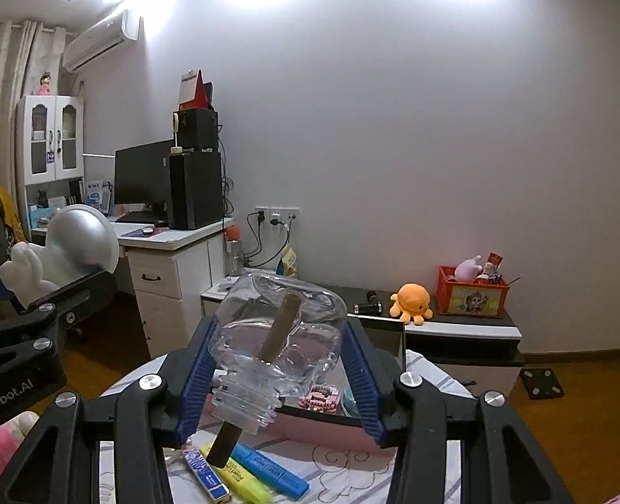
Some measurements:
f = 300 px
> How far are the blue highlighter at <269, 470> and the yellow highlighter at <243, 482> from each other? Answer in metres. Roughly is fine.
About 0.03 metres.
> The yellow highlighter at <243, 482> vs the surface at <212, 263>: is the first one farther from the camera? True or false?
False.
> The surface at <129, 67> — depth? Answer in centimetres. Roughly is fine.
About 153 centimetres.
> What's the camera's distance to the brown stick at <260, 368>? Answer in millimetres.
About 93 millimetres.
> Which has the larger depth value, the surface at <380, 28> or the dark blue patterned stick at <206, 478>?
The surface at <380, 28>.
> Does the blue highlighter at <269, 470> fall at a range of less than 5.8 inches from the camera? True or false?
False.
